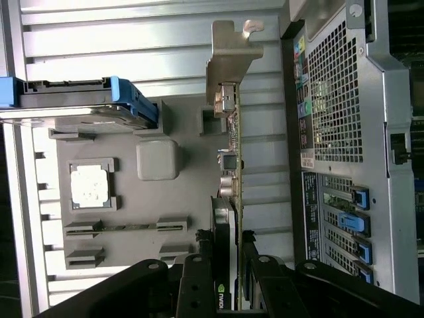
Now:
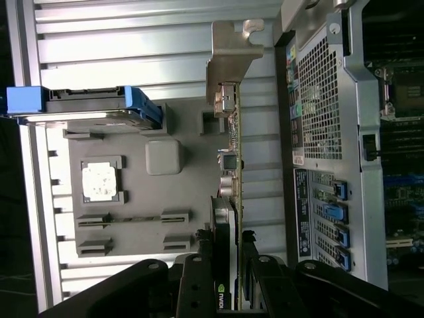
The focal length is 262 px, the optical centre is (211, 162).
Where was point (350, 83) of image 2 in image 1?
[374, 74]
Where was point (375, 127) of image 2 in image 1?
[406, 125]
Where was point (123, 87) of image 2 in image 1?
[109, 79]
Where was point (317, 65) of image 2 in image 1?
[331, 57]
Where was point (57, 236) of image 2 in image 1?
[44, 245]
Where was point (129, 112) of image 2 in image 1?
[117, 107]
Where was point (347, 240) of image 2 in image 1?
[369, 256]
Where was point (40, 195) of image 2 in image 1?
[25, 199]
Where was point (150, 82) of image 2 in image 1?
[146, 78]
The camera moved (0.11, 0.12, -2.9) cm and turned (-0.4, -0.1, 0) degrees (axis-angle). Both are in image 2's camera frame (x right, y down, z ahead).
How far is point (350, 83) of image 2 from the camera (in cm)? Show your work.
Match in image 1: (374, 74)
Lens distortion: small
With the camera's turn undone = (374, 74) rotated by (0.4, 0.1, 0) degrees = (375, 72)
Shift in x = 375 - 350 = 25 px
Pixels from centre = 375 - 211 = 164 px
Depth = (focal length × move right - pixels from centre × move ahead) / shift = (262 × 0.11 - 164 × (-2.9)) / 25 = (28.82 - (-475.6)) / 25 = 504.42 / 25 = 20.2 cm
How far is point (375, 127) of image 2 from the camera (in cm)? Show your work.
Match in image 1: (406, 125)
Lens distortion: small
With the camera's turn undone = (406, 125) rotated by (0.4, 0.1, 0) degrees = (407, 123)
Shift in x = 407 - 375 = 32 px
Pixels from centre = 407 - 211 = 196 px
Depth = (focal length × move right - pixels from centre × move ahead) / shift = (262 × 0.11 - 196 × (-2.9)) / 32 = (28.82 - (-568.4)) / 32 = 597.22 / 32 = 18.7 cm
